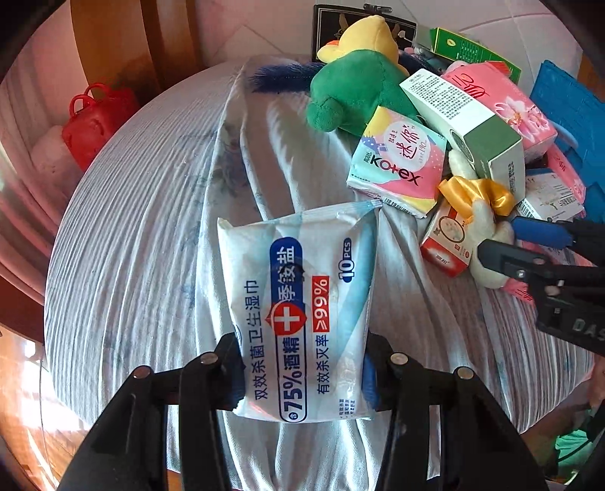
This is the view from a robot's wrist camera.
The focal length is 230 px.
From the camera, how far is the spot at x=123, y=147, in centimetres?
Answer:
Its depth is about 25.2 cm.
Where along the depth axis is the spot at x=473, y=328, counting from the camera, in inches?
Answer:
About 5.2 in from the camera.
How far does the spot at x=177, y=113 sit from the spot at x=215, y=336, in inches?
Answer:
It's about 14.4 in.
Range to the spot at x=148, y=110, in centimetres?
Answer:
That's 31.8 cm.
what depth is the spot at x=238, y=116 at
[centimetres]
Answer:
It's about 23.6 cm away.
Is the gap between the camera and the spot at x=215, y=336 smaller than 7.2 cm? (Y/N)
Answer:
N
